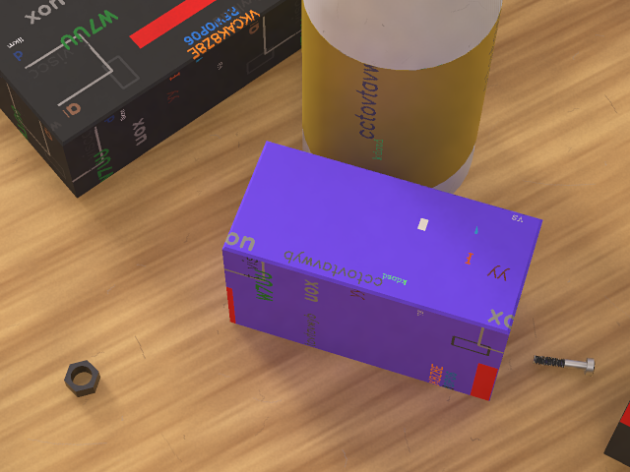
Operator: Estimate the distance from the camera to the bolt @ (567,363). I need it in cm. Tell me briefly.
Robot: About 46.4 cm from the camera.
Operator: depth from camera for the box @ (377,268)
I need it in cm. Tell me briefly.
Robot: It's roughly 42.6 cm from the lens.
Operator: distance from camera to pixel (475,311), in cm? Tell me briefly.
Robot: I'd estimate 42.0 cm.
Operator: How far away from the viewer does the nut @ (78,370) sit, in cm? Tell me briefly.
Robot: It's about 46.4 cm away.
